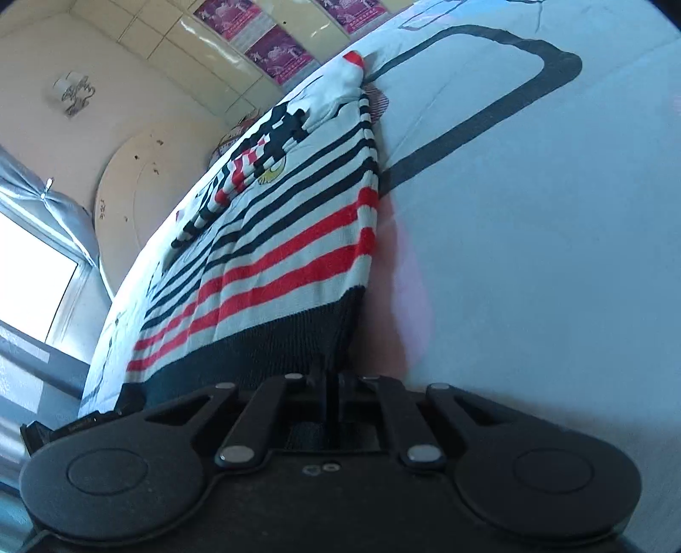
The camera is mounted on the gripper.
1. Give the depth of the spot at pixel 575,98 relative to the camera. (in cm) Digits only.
12.9
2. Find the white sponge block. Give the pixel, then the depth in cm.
Not in the image.
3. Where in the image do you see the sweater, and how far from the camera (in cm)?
290,238, 25.9 centimeters
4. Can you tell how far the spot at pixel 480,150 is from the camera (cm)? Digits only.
16.9
